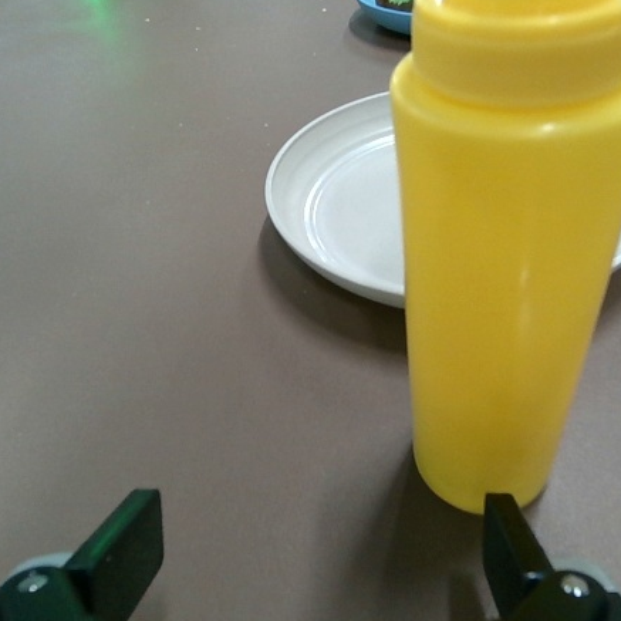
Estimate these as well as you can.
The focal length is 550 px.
end effector approach offset of the plate near (334, 174) ... 167 mm.
the yellow bottle left-right relation to gripper ... Right.
